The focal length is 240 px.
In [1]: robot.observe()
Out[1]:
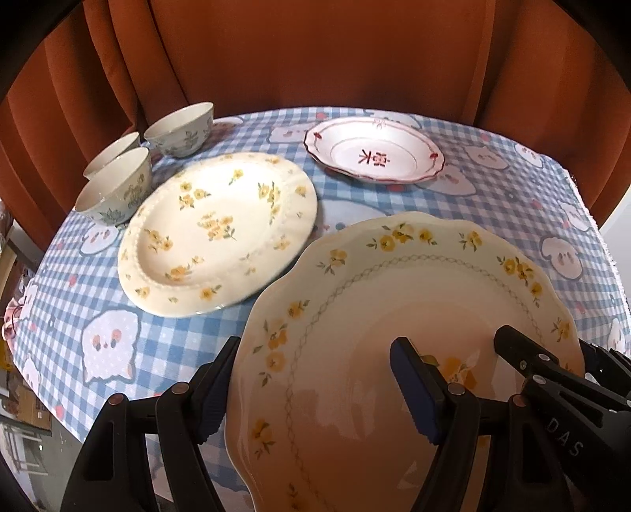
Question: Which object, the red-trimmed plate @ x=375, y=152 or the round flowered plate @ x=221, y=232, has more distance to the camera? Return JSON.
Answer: {"value": "red-trimmed plate"}

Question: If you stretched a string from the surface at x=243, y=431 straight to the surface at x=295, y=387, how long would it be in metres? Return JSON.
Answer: {"value_m": 0.037}

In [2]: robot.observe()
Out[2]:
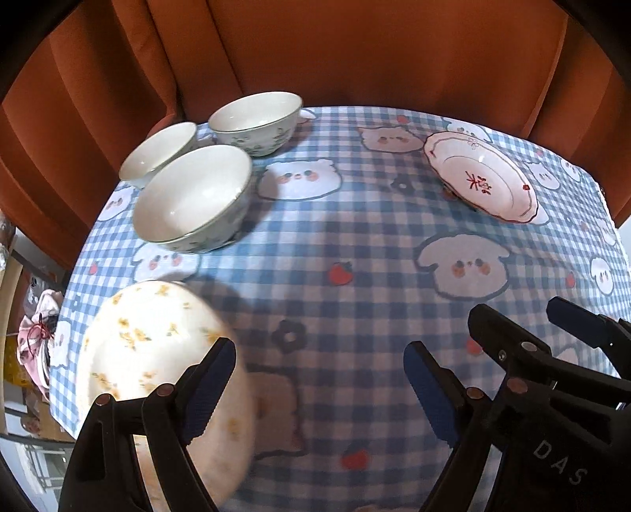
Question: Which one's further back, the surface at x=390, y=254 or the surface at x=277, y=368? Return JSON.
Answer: {"value": "surface at x=390, y=254"}

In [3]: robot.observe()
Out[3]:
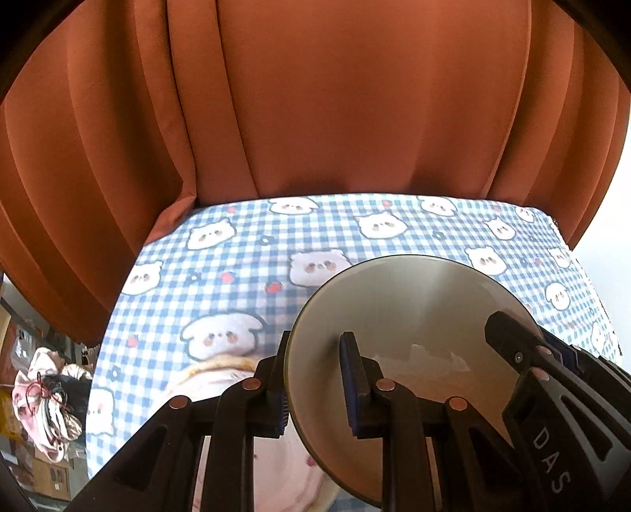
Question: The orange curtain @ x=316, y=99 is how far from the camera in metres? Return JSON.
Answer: {"value_m": 0.344}

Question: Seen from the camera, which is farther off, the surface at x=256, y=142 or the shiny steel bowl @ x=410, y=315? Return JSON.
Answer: {"value": "surface at x=256, y=142"}

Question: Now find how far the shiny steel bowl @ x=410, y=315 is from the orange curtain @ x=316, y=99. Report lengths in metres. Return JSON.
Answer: {"value_m": 0.399}

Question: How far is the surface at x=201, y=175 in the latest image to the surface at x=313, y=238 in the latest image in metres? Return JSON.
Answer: {"value_m": 0.265}

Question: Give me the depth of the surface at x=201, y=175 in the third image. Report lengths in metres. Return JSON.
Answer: {"value_m": 0.421}

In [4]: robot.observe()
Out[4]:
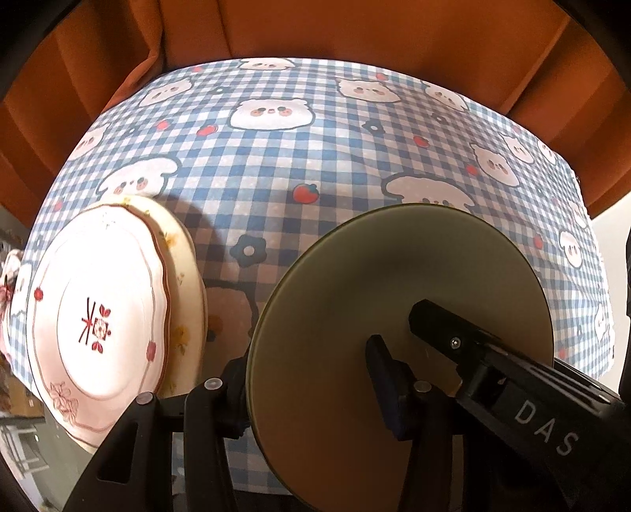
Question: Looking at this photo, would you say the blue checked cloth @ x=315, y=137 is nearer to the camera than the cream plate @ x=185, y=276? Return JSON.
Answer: {"value": false}

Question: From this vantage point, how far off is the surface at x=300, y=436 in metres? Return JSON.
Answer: {"value_m": 0.079}

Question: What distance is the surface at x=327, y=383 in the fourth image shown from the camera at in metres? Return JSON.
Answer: {"value_m": 0.097}

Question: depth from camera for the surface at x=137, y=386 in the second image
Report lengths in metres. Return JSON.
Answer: {"value_m": 0.154}

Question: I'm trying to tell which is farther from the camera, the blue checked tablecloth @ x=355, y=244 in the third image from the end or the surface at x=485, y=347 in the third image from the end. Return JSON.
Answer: {"value": "blue checked tablecloth @ x=355, y=244 in the third image from the end"}

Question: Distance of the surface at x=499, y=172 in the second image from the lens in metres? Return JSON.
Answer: {"value_m": 0.263}

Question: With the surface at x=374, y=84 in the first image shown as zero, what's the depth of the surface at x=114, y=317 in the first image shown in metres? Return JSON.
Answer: {"value_m": -0.161}

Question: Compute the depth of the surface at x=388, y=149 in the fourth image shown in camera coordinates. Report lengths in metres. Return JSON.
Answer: {"value_m": 0.241}

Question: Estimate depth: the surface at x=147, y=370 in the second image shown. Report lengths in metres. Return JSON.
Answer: {"value_m": 0.164}

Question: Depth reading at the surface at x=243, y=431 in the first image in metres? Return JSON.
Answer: {"value_m": 0.080}

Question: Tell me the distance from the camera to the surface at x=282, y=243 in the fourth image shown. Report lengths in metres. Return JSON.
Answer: {"value_m": 0.189}

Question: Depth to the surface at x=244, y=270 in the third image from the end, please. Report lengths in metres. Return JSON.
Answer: {"value_m": 0.226}

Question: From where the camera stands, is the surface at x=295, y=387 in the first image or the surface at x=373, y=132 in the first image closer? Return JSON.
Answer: {"value": "surface at x=295, y=387 in the first image"}

